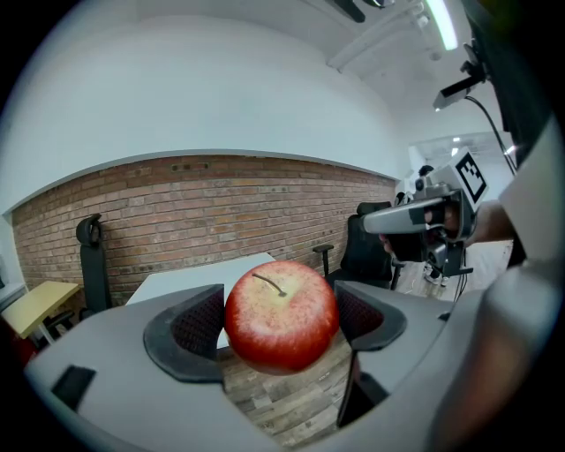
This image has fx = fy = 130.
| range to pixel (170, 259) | 65 centimetres |
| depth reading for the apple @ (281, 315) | 7 centimetres |
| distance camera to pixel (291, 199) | 100 centimetres |
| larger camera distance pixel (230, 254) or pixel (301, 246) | pixel (301, 246) |
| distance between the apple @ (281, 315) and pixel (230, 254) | 84 centimetres |
